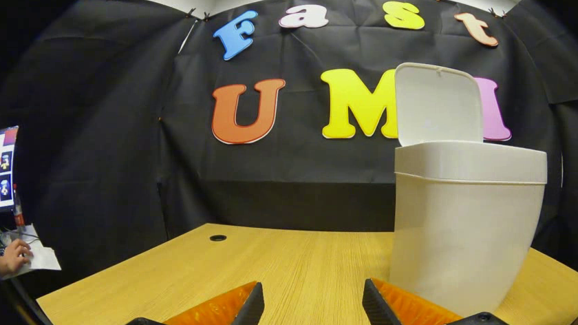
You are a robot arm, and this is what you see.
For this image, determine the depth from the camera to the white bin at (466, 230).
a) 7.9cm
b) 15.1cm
b
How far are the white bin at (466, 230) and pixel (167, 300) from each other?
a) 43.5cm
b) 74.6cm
a
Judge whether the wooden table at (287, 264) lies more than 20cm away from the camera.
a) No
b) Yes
b
